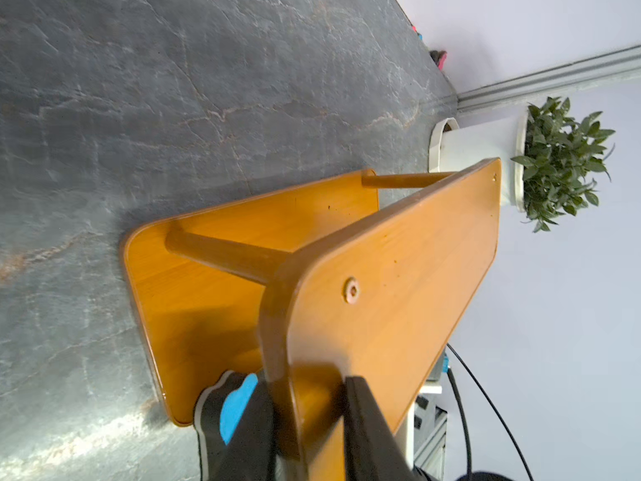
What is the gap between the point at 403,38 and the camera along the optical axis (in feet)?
1.413

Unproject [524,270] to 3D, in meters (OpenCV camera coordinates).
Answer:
(0.429, 0.058, 0.627)

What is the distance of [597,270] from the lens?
56.3 centimetres

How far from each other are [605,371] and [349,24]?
0.714 metres

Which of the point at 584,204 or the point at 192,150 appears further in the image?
the point at 584,204

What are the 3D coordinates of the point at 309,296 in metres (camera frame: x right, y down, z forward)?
(-0.003, 0.015, 0.079)

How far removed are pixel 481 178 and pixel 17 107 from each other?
0.953 feet

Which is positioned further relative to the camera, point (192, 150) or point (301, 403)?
point (192, 150)

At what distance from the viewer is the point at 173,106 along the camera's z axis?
0.180 m

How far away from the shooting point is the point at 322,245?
0.089m

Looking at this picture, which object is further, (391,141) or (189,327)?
(391,141)

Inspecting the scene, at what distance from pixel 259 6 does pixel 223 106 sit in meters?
0.093

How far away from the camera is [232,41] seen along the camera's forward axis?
21.0cm

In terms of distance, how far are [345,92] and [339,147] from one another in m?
0.061

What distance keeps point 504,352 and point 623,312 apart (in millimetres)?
207

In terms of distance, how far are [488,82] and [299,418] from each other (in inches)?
31.09

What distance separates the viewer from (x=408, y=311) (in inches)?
5.33

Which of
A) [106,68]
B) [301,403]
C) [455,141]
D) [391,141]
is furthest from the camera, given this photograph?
[455,141]

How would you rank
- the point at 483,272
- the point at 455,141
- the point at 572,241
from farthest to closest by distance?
the point at 572,241
the point at 455,141
the point at 483,272

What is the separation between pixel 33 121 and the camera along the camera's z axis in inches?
5.11

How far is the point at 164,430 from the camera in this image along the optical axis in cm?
18.8

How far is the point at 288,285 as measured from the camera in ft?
0.247

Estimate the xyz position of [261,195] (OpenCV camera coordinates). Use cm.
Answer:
(-5.1, -3.6, 23.7)
